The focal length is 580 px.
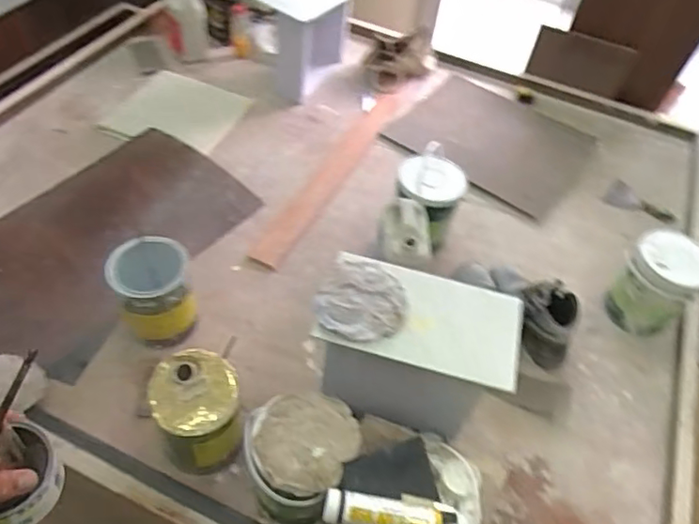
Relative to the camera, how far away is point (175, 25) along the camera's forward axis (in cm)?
214.3

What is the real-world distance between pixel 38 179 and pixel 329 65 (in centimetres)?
103.9

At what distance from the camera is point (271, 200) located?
5.654 ft

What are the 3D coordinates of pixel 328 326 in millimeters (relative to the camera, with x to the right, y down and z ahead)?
(-36, 109, 980)

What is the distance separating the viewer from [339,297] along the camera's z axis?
1019mm

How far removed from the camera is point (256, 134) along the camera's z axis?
1.858 meters

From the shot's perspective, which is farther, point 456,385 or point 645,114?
point 645,114

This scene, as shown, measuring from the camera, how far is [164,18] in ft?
7.038

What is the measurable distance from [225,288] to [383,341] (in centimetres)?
60.8

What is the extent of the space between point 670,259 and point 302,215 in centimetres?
92.3

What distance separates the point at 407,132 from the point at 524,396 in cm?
99.6

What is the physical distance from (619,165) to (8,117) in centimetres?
194.5

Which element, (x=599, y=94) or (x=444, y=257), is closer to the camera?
(x=444, y=257)

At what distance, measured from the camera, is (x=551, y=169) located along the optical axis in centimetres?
191.5

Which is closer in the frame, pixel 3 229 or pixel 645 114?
pixel 3 229

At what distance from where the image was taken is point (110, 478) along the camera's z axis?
107.6 centimetres

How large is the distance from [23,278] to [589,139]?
1758mm

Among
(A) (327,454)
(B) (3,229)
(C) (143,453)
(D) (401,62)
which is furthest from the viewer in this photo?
(D) (401,62)

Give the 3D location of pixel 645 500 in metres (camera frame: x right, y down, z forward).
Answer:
(0.610, 0.490, 1.203)

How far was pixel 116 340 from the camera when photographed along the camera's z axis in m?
1.319

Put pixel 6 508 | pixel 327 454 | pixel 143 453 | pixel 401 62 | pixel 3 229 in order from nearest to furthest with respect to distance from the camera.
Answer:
pixel 6 508 → pixel 327 454 → pixel 143 453 → pixel 3 229 → pixel 401 62

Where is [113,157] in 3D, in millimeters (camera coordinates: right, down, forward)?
(-703, -312, 1721)

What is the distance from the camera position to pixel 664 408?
138.8 cm
